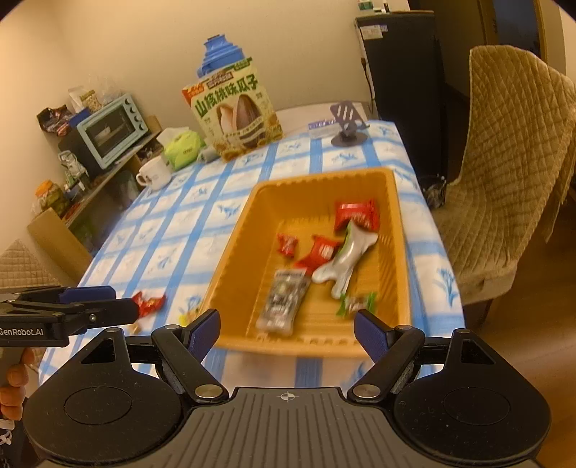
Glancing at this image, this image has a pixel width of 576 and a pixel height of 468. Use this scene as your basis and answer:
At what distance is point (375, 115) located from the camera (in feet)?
3.063

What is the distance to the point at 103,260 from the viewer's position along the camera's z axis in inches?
23.31

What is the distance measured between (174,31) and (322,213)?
134.4cm

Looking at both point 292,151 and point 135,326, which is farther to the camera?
point 292,151

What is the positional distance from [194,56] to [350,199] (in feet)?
4.197

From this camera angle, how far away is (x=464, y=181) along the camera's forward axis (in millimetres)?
794

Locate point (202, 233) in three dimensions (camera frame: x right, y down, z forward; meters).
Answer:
(-0.164, -0.030, 0.505)

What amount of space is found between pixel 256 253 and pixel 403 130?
89.5cm

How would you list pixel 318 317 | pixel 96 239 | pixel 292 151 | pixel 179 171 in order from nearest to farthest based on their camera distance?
pixel 318 317, pixel 292 151, pixel 179 171, pixel 96 239

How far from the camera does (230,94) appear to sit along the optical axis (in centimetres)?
59.1

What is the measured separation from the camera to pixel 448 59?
6.893ft

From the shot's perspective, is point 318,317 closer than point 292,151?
Yes

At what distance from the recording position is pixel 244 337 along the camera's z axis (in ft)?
1.034

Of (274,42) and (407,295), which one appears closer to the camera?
(407,295)

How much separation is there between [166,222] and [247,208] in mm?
302

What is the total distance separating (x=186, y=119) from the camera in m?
1.372

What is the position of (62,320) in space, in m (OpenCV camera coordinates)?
(-0.145, 0.046, 0.125)

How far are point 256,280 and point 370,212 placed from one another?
18.4cm

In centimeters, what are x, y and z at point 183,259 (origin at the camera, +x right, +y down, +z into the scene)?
(-19.0, 1.9, 46.9)

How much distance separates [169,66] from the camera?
1.115 m

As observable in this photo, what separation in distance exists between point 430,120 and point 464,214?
415 millimetres

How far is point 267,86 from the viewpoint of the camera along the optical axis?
3.877 ft

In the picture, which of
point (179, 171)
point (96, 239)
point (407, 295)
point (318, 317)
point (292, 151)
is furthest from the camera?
point (96, 239)
